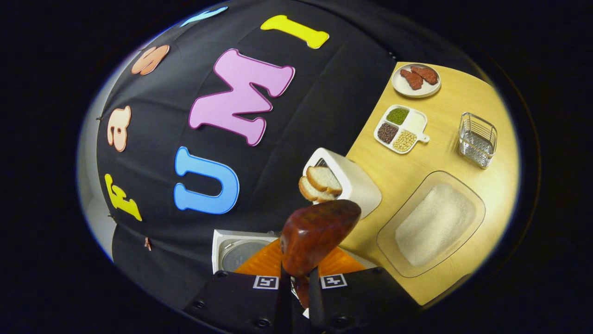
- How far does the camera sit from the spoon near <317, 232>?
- 60 millimetres
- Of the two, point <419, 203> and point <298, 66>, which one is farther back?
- Point <298, 66>
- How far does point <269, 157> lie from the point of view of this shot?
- 576 millimetres
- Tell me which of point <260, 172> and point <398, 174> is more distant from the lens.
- Point <260, 172>
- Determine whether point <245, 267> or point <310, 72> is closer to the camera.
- Point <245, 267>
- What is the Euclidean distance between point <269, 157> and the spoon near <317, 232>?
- 536 millimetres
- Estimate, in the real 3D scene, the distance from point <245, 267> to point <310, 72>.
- 640 millimetres
